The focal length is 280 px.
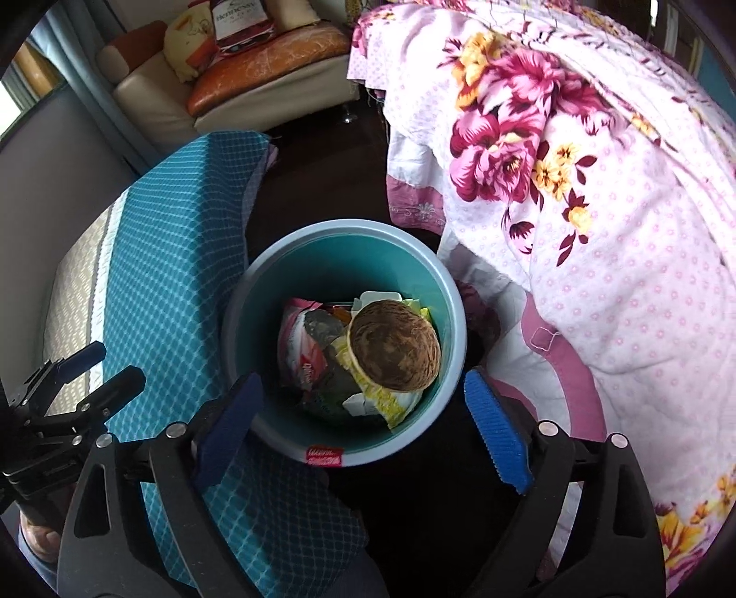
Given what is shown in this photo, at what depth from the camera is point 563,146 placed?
0.499 feet

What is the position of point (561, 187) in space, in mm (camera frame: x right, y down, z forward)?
(146, -80, 158)

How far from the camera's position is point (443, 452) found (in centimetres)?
55.4

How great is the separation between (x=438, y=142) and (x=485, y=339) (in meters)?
0.324

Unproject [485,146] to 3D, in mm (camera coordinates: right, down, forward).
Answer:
(112, -137, 214)

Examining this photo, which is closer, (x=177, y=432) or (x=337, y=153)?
(x=177, y=432)

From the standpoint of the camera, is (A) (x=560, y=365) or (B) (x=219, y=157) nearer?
(A) (x=560, y=365)

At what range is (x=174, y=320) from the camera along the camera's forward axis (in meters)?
0.219

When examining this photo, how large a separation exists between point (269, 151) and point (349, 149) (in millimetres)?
668

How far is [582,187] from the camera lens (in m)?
0.143

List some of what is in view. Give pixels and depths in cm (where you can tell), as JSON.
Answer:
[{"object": "brown coconut shell", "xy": [393, 352], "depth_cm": 30.6}, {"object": "quilt", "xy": [621, 253]}, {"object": "cushion", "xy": [175, 258], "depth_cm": 24.9}, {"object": "sofa", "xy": [258, 88], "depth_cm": 75.5}, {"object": "blue trash bin", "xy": [354, 228], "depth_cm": 28.6}, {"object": "floor", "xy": [322, 184], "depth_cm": 98.7}]

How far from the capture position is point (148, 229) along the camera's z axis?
0.288m

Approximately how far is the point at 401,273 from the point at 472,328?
21.4cm

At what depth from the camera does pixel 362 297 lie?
34.7 centimetres

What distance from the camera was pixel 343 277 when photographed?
0.350 metres

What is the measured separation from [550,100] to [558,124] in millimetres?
22

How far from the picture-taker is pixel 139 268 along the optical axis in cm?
26.3

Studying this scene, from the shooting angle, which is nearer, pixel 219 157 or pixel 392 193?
pixel 219 157
